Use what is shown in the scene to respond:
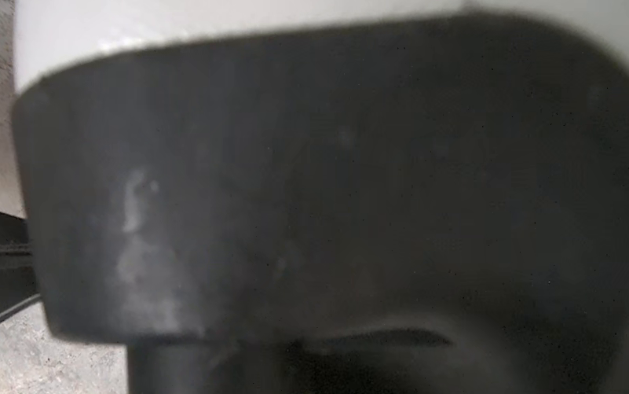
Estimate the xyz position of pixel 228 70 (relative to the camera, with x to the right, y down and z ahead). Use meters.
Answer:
(-0.009, -0.011, 0.053)

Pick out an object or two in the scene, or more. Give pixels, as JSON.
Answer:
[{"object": "black corner wheel", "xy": [296, 210]}]

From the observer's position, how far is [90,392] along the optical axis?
26.1cm

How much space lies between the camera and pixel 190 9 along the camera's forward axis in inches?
2.12

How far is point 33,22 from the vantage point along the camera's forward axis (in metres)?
0.057

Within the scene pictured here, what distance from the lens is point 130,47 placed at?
5.3 centimetres

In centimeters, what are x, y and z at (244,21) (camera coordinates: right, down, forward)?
(-0.7, -1.6, 5.4)

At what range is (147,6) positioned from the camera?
54 millimetres

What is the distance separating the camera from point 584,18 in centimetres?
5.8

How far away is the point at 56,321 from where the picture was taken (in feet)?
0.188

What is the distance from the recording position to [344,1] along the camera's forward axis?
5.5 cm
